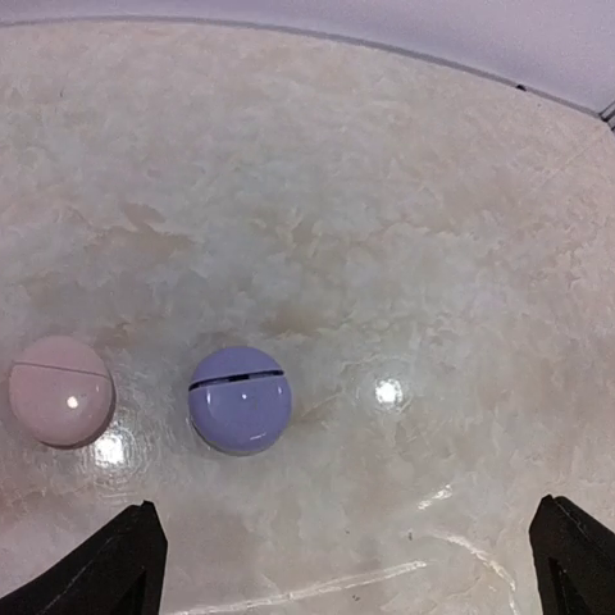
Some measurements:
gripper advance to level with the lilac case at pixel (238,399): 0.096 m.
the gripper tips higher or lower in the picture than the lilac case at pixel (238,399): Lower.
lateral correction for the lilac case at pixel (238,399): Left.
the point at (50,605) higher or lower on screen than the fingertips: Lower.
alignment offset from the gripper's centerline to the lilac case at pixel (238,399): 0.046 m left; 0.035 m down.
